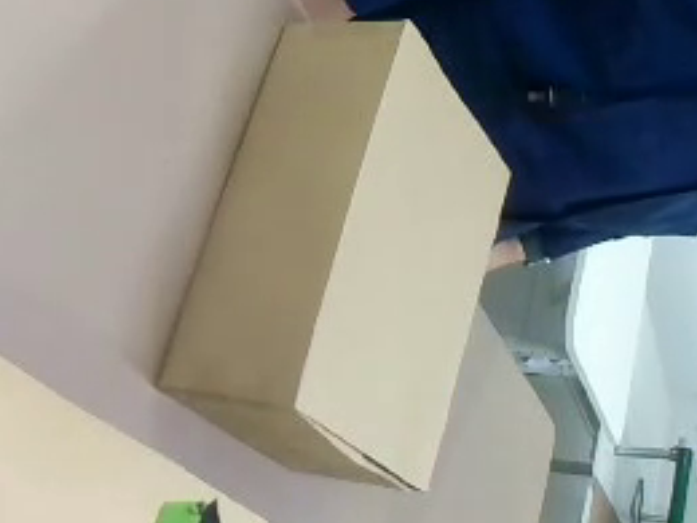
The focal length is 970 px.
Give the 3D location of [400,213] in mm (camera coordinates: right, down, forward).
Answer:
(30, -28, 555)

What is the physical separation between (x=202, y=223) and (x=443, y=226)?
0.15m

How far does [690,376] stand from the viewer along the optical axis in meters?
3.99

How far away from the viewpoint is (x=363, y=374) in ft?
1.74

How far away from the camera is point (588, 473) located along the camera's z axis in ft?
7.24

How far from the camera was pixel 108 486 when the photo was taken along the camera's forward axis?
0.38 m

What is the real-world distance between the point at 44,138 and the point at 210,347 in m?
0.14

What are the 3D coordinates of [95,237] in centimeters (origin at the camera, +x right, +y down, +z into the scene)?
(-12.4, -1.1, 46.5)

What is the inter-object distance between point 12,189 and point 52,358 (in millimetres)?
82

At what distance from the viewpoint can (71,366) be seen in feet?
1.50

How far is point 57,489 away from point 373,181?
0.25 m

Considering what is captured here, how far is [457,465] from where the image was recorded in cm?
95.7

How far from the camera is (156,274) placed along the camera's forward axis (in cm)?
51.0

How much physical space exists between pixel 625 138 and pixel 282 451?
0.38 m

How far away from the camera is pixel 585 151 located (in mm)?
787

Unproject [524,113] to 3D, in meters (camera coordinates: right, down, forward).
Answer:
(0.144, -0.122, 0.787)

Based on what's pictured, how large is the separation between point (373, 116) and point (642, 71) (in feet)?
1.00

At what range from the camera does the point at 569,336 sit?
152.4cm
